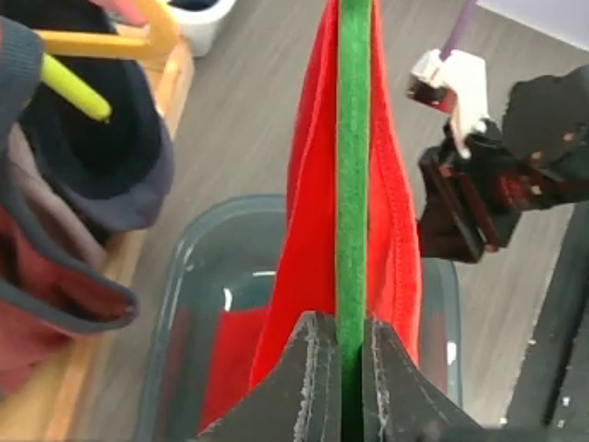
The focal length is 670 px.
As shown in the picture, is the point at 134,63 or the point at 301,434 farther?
the point at 134,63

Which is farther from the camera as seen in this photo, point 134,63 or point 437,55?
point 437,55

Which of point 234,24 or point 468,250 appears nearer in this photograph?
point 468,250

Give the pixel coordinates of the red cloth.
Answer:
(395, 227)

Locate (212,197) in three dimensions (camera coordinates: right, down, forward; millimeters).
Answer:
(-82, -24, 699)

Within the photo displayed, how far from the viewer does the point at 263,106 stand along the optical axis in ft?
2.479

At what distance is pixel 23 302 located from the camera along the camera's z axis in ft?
1.387

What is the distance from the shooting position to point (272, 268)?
0.640 m

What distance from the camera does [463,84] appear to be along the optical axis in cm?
47.9

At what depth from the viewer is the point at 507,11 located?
2.755ft

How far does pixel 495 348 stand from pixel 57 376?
1.302 ft

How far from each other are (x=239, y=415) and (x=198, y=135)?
66.1cm

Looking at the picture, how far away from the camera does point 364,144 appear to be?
4.91 inches

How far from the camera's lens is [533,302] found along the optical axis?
0.659 metres

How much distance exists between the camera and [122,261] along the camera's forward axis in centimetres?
62.1

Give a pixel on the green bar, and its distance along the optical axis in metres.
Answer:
(357, 144), 0.124 metres

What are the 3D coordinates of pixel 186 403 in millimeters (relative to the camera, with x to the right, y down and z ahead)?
(-93, 160, 592)

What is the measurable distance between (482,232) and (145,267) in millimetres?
326

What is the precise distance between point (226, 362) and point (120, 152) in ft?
0.737
